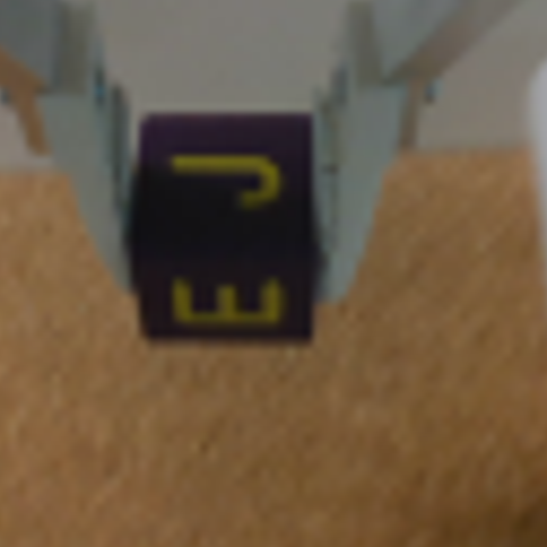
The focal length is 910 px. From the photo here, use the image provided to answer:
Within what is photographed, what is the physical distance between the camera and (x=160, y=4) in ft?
1.298

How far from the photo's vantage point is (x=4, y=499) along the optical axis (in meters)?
0.330

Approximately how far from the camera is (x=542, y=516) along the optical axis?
11.78 inches

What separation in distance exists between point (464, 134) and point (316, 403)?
149 millimetres

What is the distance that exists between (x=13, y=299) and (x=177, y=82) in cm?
12.5

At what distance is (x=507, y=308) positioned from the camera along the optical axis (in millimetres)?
350

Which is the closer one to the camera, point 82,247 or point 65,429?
point 65,429

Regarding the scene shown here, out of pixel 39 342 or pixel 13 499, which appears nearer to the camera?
pixel 13 499

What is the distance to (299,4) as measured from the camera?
0.395 meters

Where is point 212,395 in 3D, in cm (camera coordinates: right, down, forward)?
(-2.3, 4.6, 34.4)

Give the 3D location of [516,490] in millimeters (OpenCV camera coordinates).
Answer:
(80, 71, 305)

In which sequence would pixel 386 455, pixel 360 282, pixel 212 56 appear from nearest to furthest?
pixel 386 455
pixel 360 282
pixel 212 56

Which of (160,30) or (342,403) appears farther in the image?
(160,30)

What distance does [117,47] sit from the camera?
40.7 cm

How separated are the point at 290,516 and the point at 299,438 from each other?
0.029 metres

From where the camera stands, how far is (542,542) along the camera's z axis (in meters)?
0.294

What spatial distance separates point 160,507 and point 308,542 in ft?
0.174

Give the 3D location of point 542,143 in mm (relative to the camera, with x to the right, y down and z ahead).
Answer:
(77, -37, 263)

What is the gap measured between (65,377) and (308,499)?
0.361 ft

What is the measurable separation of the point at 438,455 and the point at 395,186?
12.7 centimetres

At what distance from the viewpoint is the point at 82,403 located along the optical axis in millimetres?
350

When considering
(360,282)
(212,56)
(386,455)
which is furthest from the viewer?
(212,56)

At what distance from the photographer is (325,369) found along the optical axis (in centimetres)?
34.4
